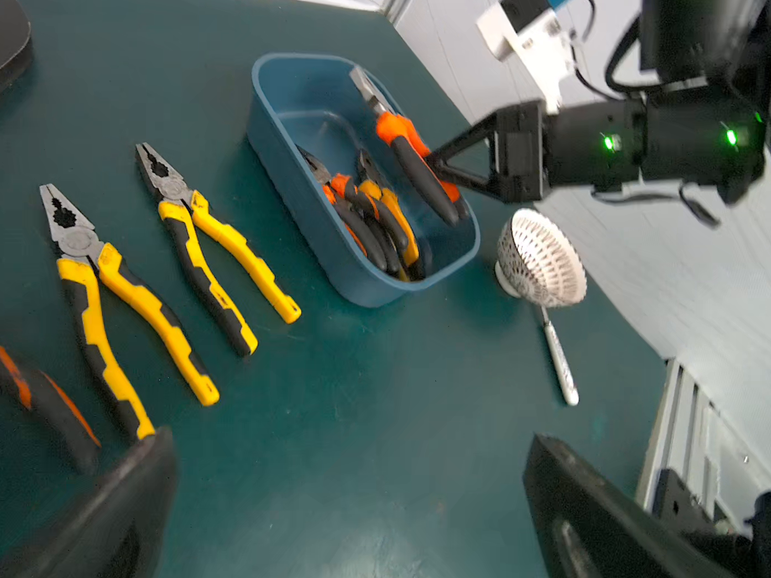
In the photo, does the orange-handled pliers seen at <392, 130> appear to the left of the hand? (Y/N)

N

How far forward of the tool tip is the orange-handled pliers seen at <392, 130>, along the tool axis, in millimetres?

250 millimetres or so.

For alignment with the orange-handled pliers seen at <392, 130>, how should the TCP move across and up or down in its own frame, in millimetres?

Move 33 millimetres right and 30 millimetres up.

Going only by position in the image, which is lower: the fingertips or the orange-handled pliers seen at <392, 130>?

The fingertips are lower in the image.

